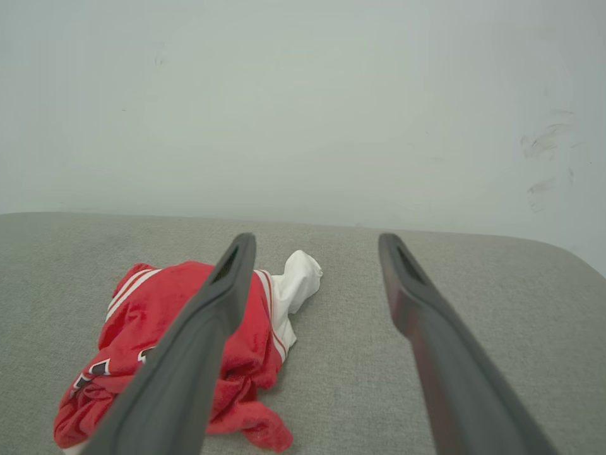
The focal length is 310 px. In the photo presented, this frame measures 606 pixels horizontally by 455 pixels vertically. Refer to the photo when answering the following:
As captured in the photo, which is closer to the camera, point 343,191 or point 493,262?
point 493,262

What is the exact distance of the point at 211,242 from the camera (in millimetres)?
455

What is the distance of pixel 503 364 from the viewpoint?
26.9 centimetres

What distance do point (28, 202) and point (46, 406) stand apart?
0.802 metres

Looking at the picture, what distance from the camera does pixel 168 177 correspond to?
0.705m

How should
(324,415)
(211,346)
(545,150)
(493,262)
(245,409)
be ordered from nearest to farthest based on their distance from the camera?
(211,346)
(245,409)
(324,415)
(493,262)
(545,150)

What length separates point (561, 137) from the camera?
21.06 inches

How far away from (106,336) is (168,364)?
225 millimetres

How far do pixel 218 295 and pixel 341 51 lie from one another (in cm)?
56.5

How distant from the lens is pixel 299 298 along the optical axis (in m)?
0.318

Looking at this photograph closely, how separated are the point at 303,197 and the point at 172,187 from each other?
1.005 ft

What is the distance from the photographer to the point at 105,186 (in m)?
0.744

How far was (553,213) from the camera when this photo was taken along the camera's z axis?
1.966 ft

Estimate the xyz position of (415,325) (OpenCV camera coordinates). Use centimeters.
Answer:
(2.8, 2.5, 7.6)

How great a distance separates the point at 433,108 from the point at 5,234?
0.775m

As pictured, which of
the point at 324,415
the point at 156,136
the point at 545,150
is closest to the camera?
the point at 324,415

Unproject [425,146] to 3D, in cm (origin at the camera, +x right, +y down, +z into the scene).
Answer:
(23.5, -15.7, 58.3)

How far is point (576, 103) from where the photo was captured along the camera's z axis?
0.506 metres

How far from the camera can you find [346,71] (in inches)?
21.52

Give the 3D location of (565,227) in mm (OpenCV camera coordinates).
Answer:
(547, 1, 609)

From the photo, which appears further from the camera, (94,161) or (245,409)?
(94,161)

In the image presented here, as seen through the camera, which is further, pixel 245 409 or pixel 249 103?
pixel 249 103

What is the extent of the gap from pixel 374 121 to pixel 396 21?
164 millimetres
